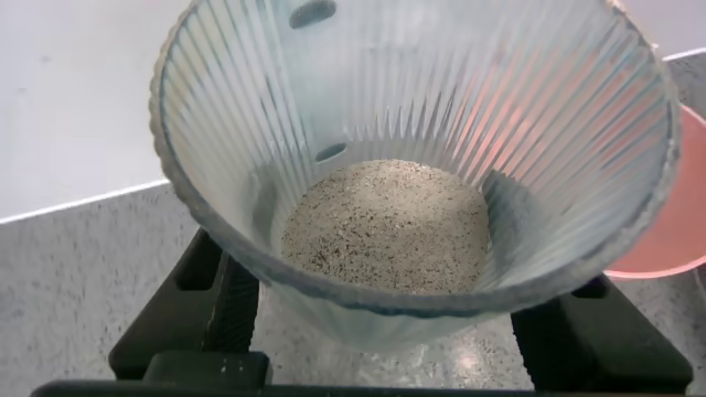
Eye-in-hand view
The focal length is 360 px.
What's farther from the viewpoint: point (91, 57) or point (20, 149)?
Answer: point (20, 149)
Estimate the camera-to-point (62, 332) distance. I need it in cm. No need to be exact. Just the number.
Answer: 30
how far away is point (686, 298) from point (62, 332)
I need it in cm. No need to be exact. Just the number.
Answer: 48
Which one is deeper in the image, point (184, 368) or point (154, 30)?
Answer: point (154, 30)
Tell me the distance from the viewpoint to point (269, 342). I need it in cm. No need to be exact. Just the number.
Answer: 27
